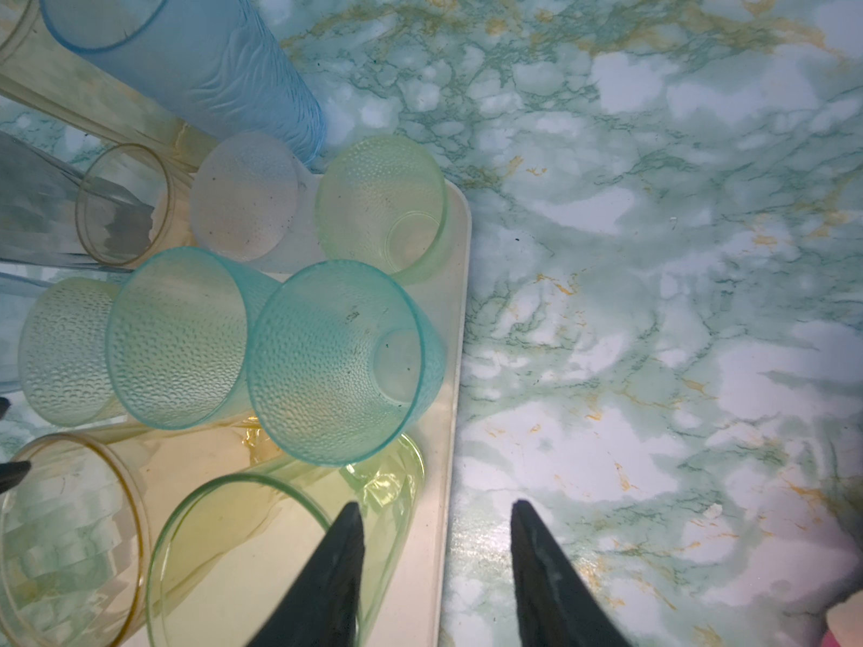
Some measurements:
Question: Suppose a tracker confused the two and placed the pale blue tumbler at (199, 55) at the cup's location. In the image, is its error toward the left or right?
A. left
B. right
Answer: B. right

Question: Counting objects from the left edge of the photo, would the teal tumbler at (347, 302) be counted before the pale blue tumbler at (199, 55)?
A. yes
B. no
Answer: B. no

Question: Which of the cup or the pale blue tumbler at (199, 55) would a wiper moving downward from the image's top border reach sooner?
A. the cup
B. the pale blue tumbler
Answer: B. the pale blue tumbler

